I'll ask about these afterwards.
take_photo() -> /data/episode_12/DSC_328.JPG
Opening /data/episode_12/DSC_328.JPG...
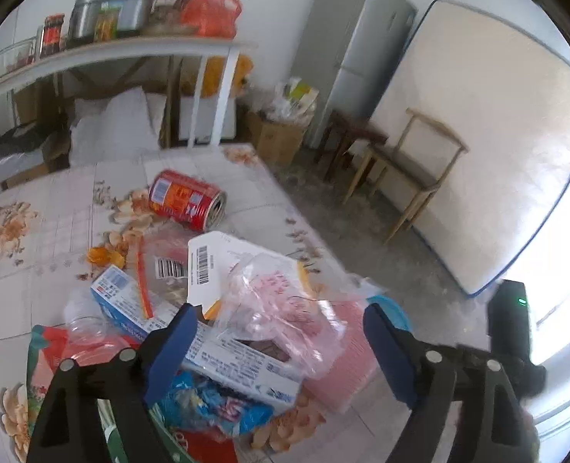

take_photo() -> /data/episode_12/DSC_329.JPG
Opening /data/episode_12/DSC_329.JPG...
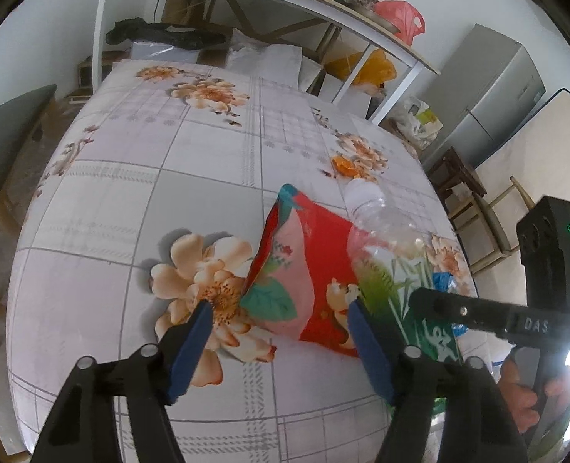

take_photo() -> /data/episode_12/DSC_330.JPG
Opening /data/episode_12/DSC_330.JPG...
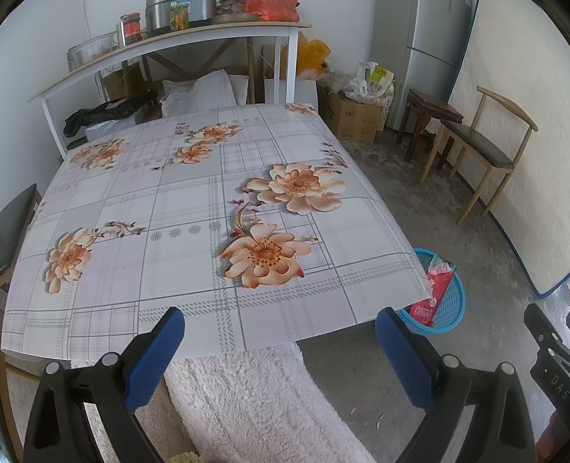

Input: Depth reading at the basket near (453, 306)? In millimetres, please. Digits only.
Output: 509
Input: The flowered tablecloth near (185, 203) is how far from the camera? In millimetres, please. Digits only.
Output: 288
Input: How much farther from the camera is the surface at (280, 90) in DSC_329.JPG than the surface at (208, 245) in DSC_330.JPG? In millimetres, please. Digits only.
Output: 155
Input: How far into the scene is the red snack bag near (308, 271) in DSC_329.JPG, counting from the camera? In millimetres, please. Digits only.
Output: 187
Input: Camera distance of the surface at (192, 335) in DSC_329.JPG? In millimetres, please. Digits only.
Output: 79
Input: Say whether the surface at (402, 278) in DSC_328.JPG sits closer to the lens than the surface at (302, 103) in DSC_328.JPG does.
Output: Yes.
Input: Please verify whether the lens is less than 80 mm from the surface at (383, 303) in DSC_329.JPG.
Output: No.
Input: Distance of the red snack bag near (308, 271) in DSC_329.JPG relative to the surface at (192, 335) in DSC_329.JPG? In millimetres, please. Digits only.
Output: 121
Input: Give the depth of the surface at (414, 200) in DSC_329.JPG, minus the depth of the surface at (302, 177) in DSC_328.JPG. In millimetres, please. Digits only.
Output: -1105
